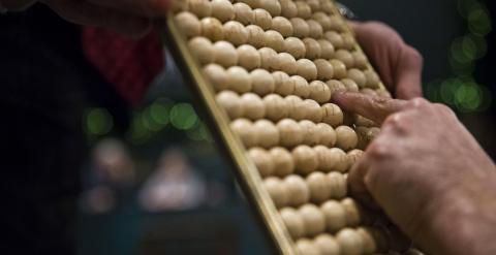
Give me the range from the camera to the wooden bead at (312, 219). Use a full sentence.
The wooden bead at (312, 219) is at a depth of 65.2 centimetres.

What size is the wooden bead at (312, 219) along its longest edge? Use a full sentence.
The actual length of the wooden bead at (312, 219) is close to 2.0 centimetres.

